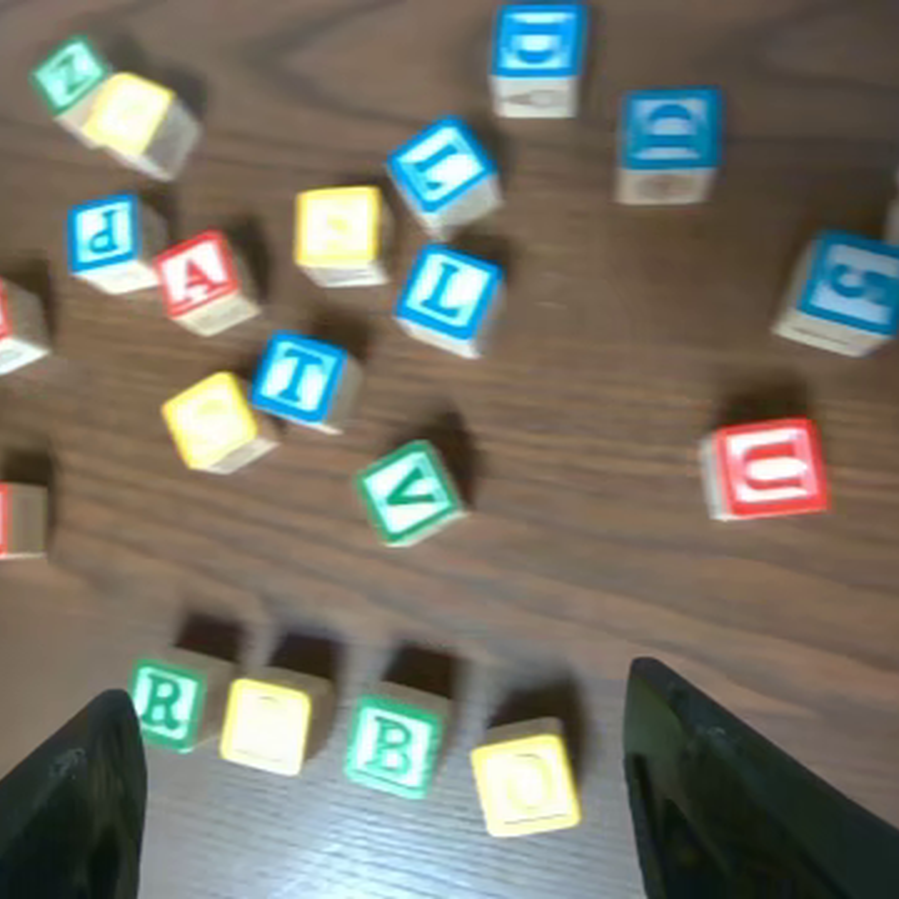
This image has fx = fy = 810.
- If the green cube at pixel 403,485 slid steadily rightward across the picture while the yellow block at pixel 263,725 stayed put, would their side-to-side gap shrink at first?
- No.
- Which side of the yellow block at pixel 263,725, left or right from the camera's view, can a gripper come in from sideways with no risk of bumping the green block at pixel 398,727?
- Left.
